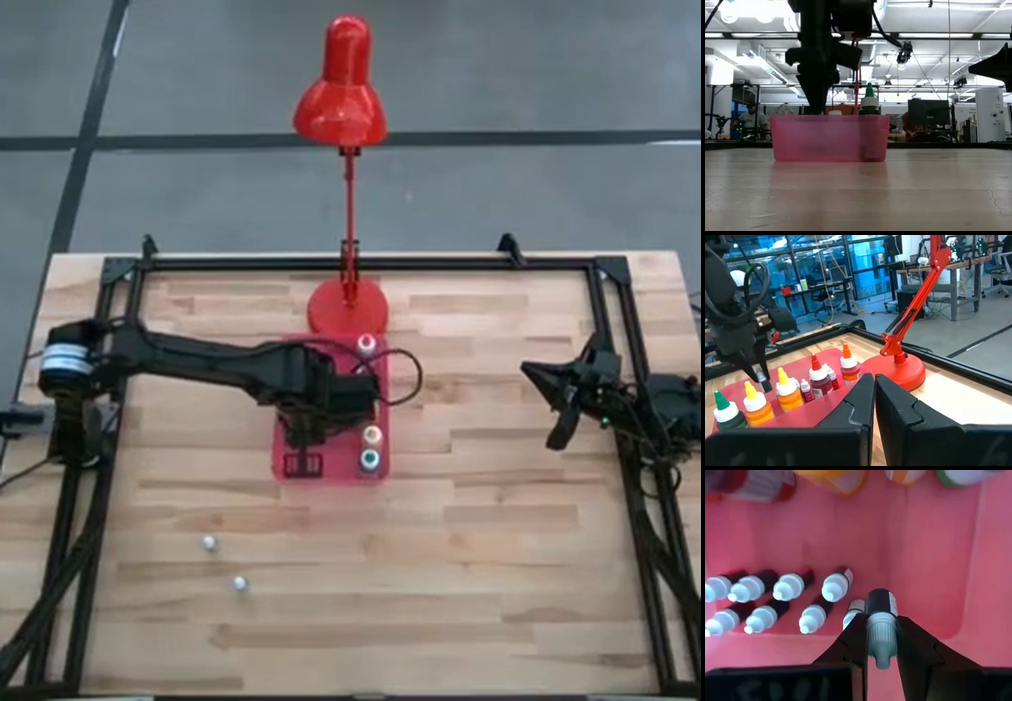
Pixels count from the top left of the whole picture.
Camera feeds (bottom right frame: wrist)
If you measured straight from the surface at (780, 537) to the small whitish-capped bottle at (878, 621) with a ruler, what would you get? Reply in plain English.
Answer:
The direct distance between the surface at (780, 537) and the small whitish-capped bottle at (878, 621) works out to 12.5 cm.
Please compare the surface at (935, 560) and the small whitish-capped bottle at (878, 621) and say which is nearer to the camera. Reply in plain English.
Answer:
Between the surface at (935, 560) and the small whitish-capped bottle at (878, 621), the one that comes first in depth is the small whitish-capped bottle at (878, 621).
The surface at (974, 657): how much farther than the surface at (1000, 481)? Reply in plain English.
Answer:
With the surface at (1000, 481) set to zero depth, the surface at (974, 657) sits at 4.3 cm.
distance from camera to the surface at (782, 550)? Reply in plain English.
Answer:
The surface at (782, 550) has a depth from the camera of 18.1 cm.
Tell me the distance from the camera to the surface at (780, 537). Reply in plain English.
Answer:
Seen from the camera, the surface at (780, 537) lies at a depth of 17.7 cm.
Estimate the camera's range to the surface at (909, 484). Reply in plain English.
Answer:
The surface at (909, 484) appears at a camera distance of 15.1 cm.
